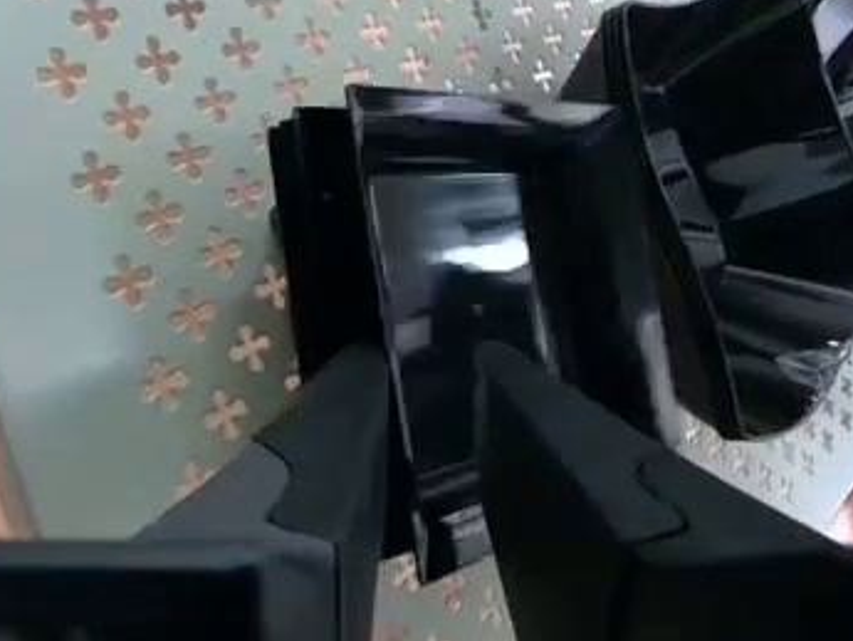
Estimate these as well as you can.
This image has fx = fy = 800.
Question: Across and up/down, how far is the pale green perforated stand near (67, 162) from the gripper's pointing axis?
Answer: left: 2.1 in and up: 1.1 in

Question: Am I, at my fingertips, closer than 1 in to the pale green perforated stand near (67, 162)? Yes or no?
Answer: no

